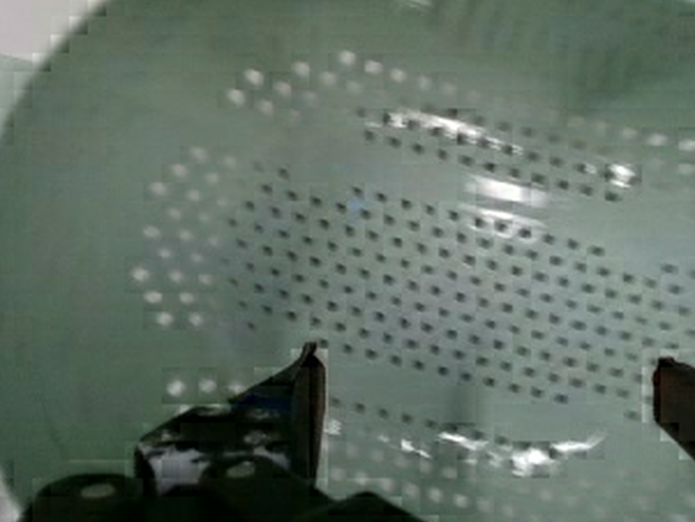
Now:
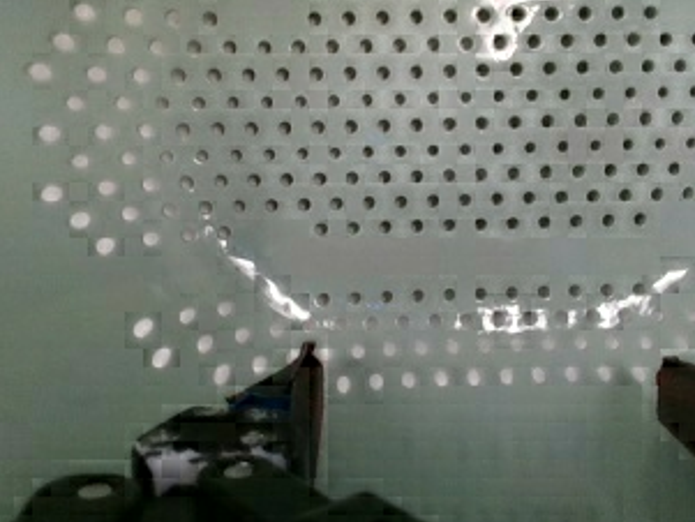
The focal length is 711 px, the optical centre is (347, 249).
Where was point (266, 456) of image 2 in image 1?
on the gripper
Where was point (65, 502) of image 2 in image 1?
on the gripper
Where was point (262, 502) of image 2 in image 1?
on the gripper
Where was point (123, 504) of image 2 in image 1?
on the gripper
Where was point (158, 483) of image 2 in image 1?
on the gripper
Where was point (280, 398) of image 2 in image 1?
on the gripper
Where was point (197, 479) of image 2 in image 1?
on the gripper
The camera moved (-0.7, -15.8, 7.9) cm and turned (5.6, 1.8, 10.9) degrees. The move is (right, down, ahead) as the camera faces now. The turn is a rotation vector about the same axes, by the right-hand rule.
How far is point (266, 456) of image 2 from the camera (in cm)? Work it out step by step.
In image 1: it moves with the camera, so can't triangulate
Estimated depth ≈ 10.9 cm
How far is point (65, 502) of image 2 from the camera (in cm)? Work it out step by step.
In image 1: it moves with the camera, so can't triangulate
Estimated depth ≈ 9.6 cm
